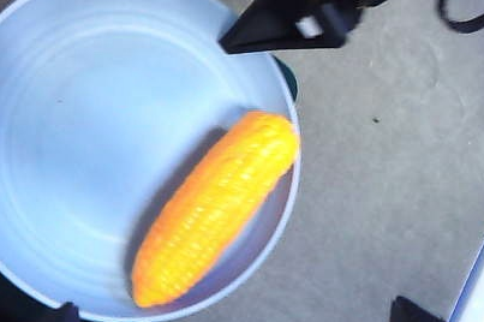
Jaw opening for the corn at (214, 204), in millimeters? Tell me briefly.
The corn at (214, 204) measures 50 mm across.
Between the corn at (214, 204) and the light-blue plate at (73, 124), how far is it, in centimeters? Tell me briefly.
As the crow flies, the light-blue plate at (73, 124) to the corn at (214, 204) is 11.2 cm.
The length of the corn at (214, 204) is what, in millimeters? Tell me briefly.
Physically, the corn at (214, 204) is about 153 mm in length.
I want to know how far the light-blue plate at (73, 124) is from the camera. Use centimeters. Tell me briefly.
The range from the camera to the light-blue plate at (73, 124) is 36.7 cm.
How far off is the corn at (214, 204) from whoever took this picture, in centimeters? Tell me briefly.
The corn at (214, 204) sits 34.0 cm from the camera.
